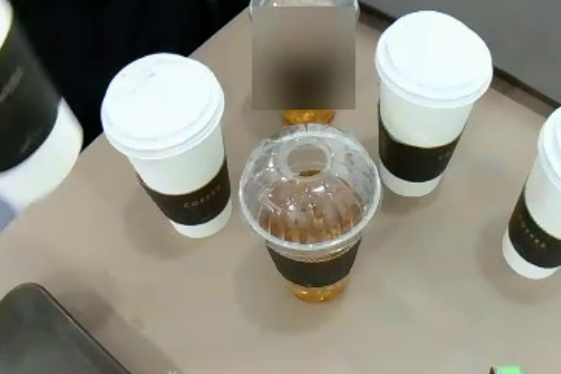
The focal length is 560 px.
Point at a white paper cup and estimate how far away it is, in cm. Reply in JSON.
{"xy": [433, 62], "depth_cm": 39.6}
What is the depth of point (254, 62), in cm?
62.3
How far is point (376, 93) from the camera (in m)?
0.596
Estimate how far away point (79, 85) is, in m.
0.614
